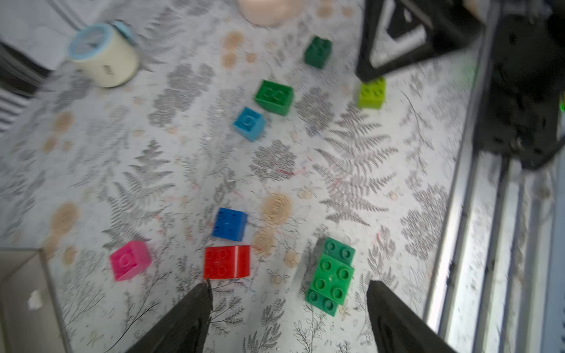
> Would you say the light blue square brick near [250, 123] is less than 4 inches from the gripper's fingertips? Reply YES or NO.
NO
